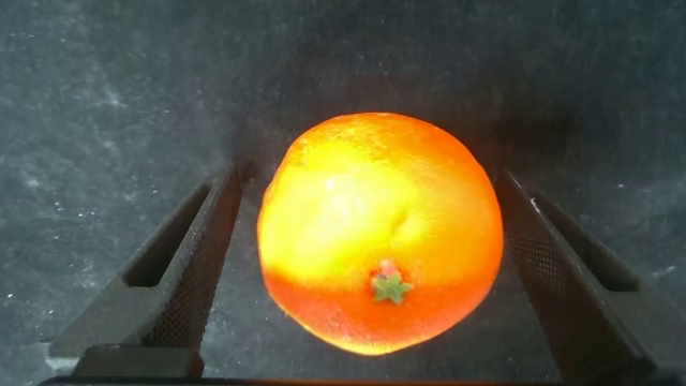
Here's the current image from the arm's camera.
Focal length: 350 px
Seen from the camera, the fruit @ [382, 232] lies at a depth of 3 in.
Measured in 3D, the distance from the fruit @ [382, 232] to the spot at pixel [177, 198] is 3 in.
The distance from the camera to the spot at pixel [313, 228] is 3 in.
The spot at pixel [594, 221] and the spot at pixel [140, 360] differ in depth, and the closer of them is the spot at pixel [140, 360].
Relative to the camera, the spot at pixel [268, 25] sits at a depth of 4 in.
